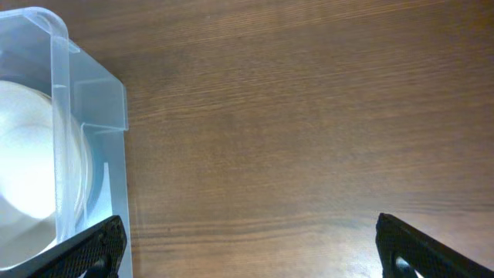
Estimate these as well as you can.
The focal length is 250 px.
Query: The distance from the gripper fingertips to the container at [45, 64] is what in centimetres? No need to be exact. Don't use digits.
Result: Thirty-two centimetres.
